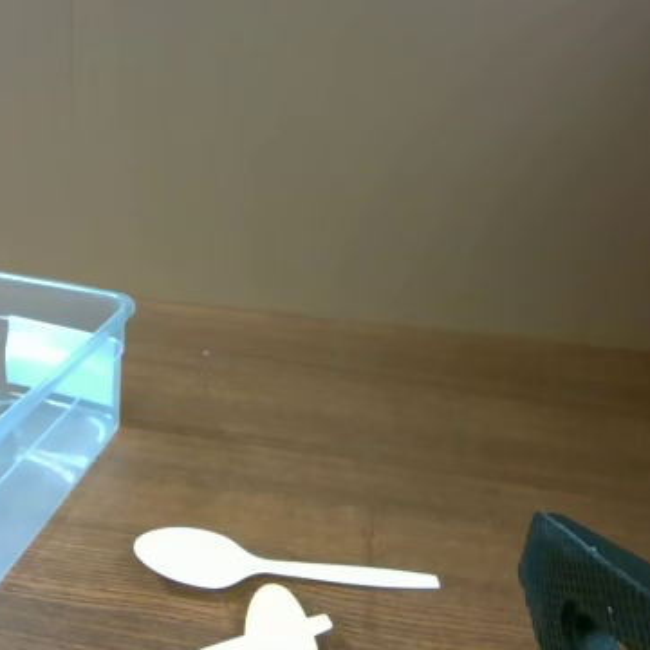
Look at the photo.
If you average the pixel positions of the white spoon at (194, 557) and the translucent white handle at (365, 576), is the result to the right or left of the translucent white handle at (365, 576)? Left.
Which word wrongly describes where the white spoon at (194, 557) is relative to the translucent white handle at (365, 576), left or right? Right.
